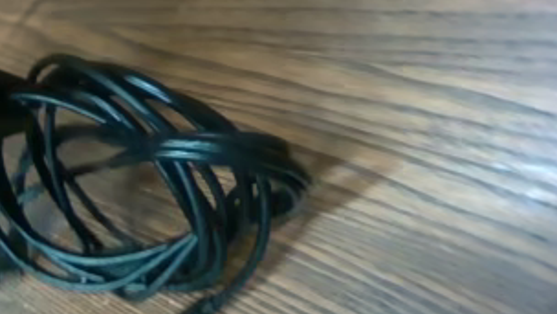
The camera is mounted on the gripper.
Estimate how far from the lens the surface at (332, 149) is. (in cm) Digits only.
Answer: 22.8
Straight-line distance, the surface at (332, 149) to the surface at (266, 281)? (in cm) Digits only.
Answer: 5.9
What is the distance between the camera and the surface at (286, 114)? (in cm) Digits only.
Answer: 23.7
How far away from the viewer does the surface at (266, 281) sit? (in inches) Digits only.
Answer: 9.5
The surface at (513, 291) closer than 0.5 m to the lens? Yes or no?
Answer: yes
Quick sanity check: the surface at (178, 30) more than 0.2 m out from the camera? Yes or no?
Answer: yes
